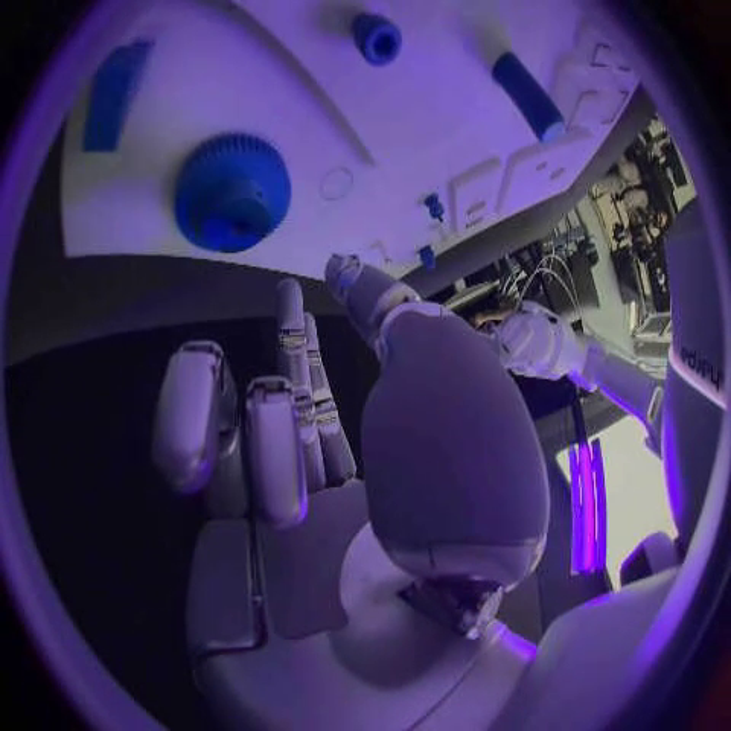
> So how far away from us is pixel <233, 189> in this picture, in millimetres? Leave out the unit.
66
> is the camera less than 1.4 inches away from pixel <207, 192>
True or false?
False
